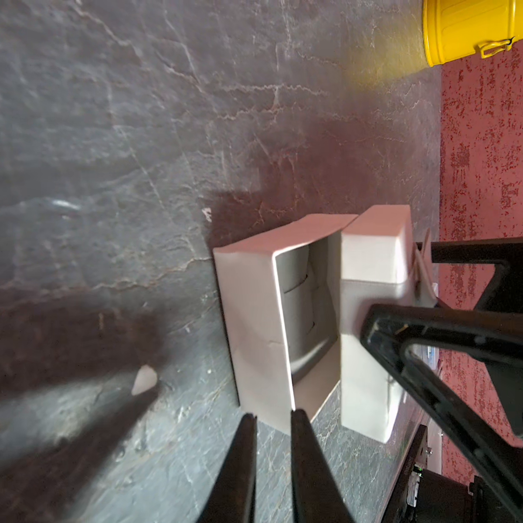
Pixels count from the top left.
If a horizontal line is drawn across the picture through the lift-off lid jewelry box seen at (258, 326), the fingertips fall below it.
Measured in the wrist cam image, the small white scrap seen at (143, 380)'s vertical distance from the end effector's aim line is 1 cm up.
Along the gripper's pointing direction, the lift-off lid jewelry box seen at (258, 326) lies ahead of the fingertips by 3 cm.
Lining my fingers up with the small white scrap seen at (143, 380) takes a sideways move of 4 cm left.
